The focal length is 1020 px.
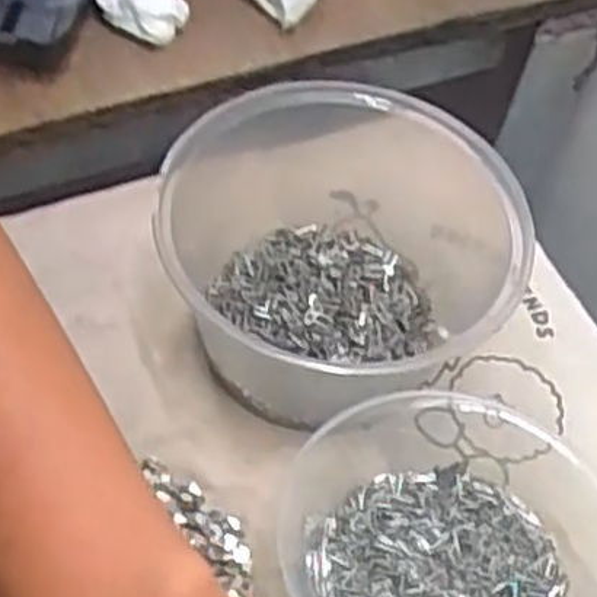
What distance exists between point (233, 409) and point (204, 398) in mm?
13

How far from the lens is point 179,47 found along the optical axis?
476 mm

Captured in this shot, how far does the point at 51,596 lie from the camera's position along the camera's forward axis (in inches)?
9.43

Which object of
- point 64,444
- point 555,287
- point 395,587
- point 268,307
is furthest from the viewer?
point 555,287

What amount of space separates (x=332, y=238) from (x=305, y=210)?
0.153 ft

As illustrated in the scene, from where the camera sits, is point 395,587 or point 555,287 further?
point 555,287

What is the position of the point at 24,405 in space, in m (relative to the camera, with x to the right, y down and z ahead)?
(-0.071, 0.028, 0.261)

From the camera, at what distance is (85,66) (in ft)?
1.573

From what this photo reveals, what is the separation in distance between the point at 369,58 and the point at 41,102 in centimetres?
16.0

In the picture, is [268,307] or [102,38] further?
[102,38]

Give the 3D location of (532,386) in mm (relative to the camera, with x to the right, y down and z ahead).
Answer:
(101, 38, 446)

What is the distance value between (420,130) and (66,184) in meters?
0.176

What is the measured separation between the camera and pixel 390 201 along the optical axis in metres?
0.487

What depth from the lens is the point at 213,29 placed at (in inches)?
19.45

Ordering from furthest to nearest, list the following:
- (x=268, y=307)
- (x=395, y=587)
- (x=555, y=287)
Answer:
(x=555, y=287) → (x=268, y=307) → (x=395, y=587)

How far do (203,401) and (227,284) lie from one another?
0.184 feet

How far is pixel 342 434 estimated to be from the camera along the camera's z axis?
415 mm

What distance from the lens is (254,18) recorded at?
1.633ft

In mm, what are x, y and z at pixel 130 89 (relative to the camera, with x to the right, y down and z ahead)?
(-77, -96, 472)

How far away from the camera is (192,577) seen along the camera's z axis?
0.817ft

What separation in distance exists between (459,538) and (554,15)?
0.291 metres

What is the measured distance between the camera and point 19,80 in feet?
1.538
